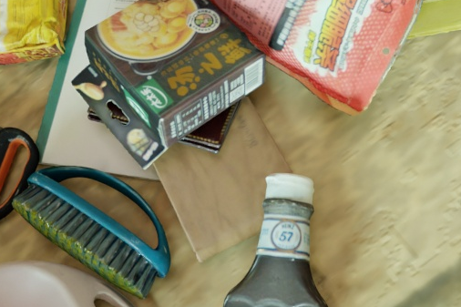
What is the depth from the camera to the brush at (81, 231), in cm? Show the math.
Edges: (29, 175), (168, 272)
Physical size across the view ≈ 13.6 cm
Size in pixels = √((168 - 29)² + (272 - 175)²) = 169 px
Focal length ≈ 840 px
Depth = focal length · physical size / size in pixels = 840 · 13.6 / 169 = 67.6 cm
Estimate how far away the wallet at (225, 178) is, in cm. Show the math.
Edges: (176, 214), (282, 153)
Physical size across the view ≈ 10.0 cm
Size in pixels = √((282 - 176)² + (214 - 153)²) = 122 px
Depth = focal length · physical size / size in pixels = 840 · 10.0 / 122 = 68.9 cm
